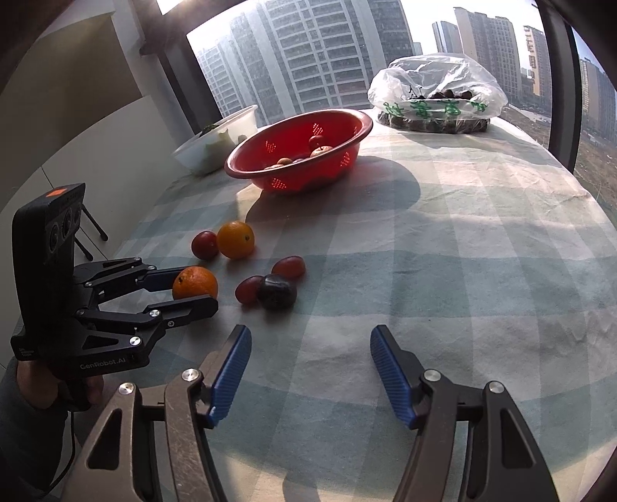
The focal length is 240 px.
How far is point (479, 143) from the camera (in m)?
0.252
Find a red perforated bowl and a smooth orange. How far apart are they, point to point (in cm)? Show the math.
Red perforated bowl: pixel (343, 129), depth ≈ 29.9 cm
Smooth orange: pixel (234, 238), depth ≈ 20.5 cm
Offset in the image plane ≈ 20.9 cm
Depth offset = 29.9 − 20.5 = 9.4 cm
Total distance = √(offset in the image plane² + depth offset²) = √(20.9² + 9.4²) = 22.9 cm
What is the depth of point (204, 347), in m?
0.166
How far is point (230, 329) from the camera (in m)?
0.169
